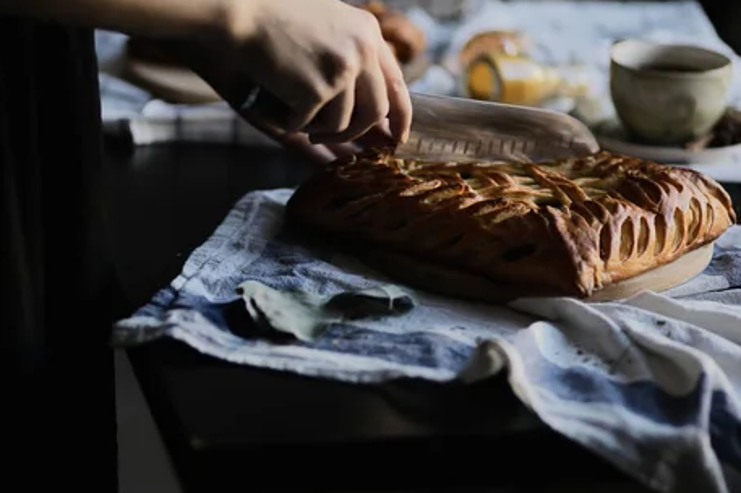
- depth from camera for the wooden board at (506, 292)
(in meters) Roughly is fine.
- about 1.32 meters
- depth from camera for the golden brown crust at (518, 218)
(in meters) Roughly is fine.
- about 1.33 meters
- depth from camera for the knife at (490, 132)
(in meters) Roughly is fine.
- about 1.45 meters
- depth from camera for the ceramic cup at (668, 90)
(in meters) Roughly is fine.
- about 1.59 meters
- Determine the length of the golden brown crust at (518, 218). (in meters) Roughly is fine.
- about 0.29 meters
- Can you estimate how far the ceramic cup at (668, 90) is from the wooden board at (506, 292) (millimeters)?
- about 343 millimeters
